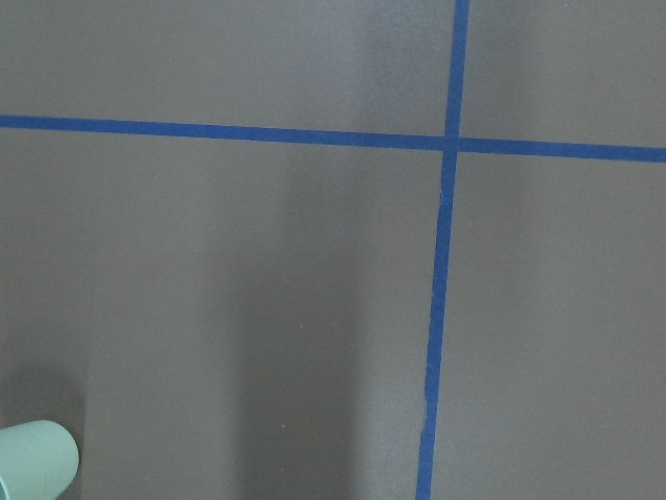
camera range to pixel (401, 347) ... 348 mm
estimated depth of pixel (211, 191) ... 363 mm
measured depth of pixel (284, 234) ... 358 mm
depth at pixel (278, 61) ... 360 mm
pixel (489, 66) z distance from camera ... 346 mm
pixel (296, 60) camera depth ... 359 mm
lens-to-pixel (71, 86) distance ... 375 mm
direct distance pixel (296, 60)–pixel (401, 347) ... 226 mm
